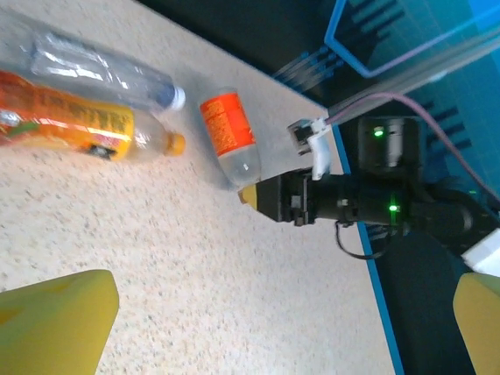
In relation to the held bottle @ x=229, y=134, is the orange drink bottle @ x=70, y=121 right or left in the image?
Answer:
left
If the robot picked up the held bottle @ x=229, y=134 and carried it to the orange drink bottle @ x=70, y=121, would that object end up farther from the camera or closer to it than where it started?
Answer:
closer
